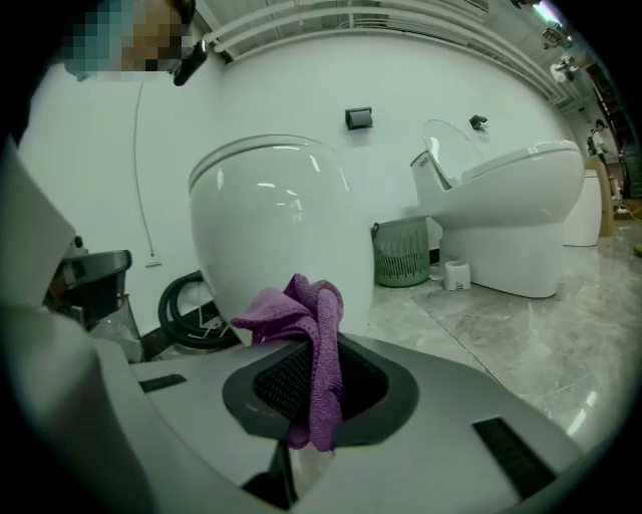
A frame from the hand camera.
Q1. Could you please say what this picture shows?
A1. A gripper holds a purple cloth in front of white toilets in a bright room with white walls and a shiny tiled floor.

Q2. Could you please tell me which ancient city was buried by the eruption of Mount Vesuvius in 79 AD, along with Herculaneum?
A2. Pompeii was buried by that eruption.

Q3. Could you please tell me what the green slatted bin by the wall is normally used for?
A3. Holding waste or bathroom rubbish.

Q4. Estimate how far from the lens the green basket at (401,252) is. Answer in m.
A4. 0.625 m.

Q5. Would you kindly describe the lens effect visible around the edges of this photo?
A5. The image has a wide fisheye distortion with dark, rounded corners.

